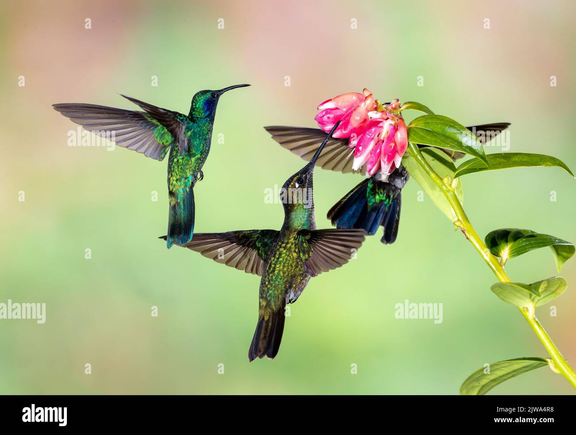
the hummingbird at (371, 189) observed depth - 49.4 cm
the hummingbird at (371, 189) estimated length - 13.3 cm
